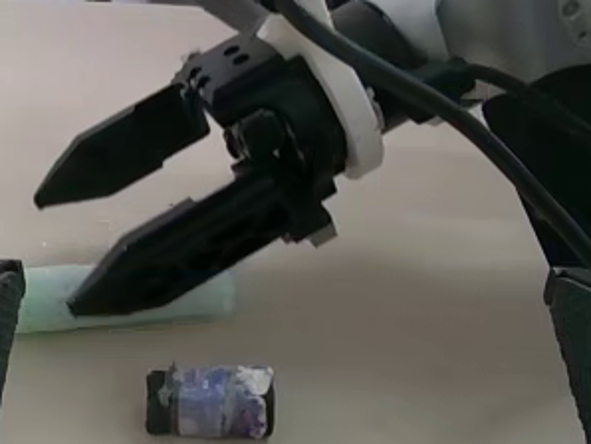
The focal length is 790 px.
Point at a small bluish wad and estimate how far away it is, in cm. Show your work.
Pixel: (193, 401)
Endpoints: (147, 402), (274, 402)
Span in pixels = 274 - 147 = 127 px
Actual span ≈ 4.0 cm
Depth = focal length × actual span / span in pixels = 790 × 4.0 / 127 = 24.9 cm
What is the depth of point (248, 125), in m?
0.24
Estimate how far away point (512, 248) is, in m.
0.34
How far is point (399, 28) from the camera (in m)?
0.26
